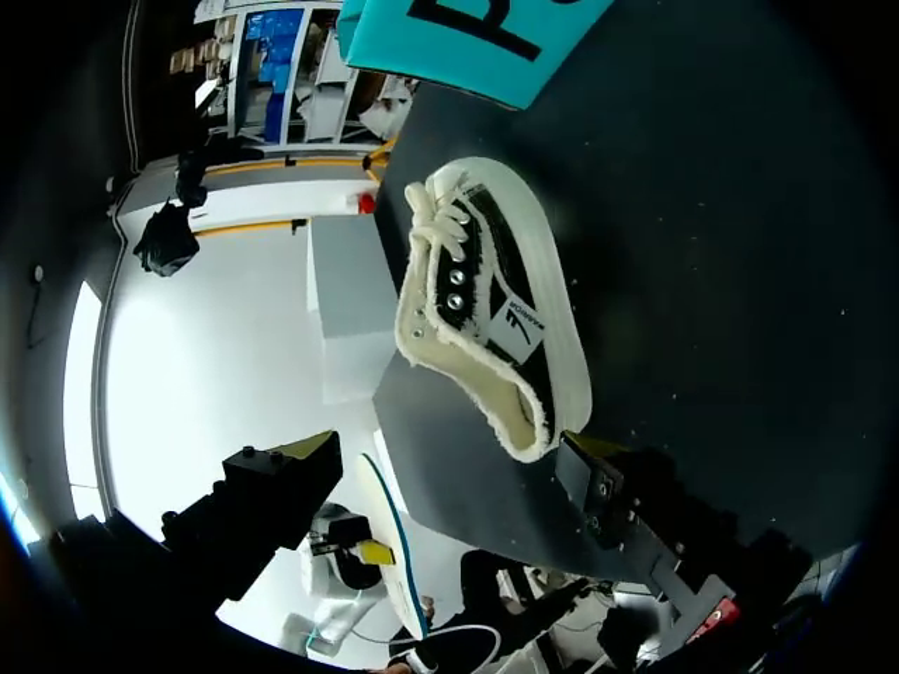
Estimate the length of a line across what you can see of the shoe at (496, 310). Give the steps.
True size ≈ 13.6 cm
Edge pixels: (395, 337), (566, 292)
Size in pixels = √((566 − 395)² + (337 − 292)²) = 177 px
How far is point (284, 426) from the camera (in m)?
1.405
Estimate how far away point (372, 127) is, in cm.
188.8
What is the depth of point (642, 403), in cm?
15.8
